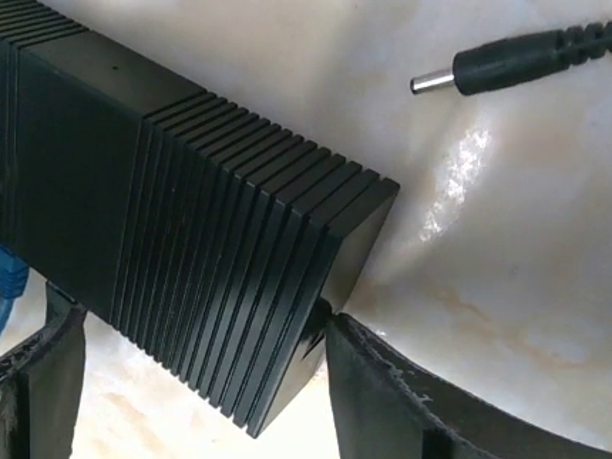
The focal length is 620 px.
From the jaws, how far left or right is the black ribbed switch box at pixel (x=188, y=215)? In inches, please. -> Something like 0.1 in to the left.
find the forward offset of the black ribbed switch box from the fingertips along the gripper's axis
In inches, please. -> Still 0.3 in.
